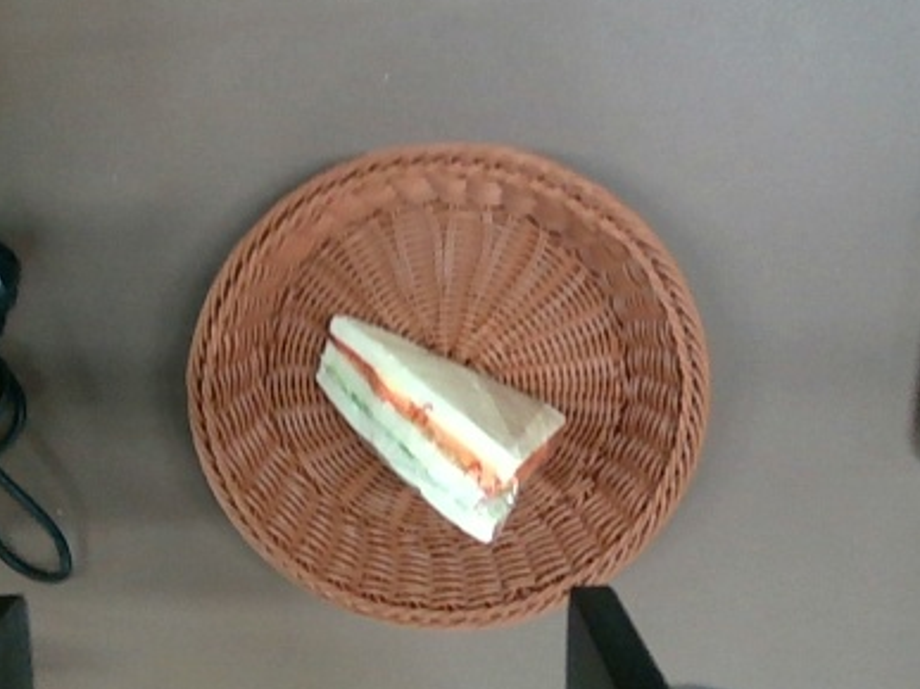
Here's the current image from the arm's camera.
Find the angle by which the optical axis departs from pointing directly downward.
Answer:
18°
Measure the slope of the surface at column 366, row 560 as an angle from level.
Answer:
56°
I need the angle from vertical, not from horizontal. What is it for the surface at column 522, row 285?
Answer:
84°
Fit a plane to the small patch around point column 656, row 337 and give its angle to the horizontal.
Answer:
63°
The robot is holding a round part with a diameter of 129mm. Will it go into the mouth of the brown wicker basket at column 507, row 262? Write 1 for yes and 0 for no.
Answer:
1
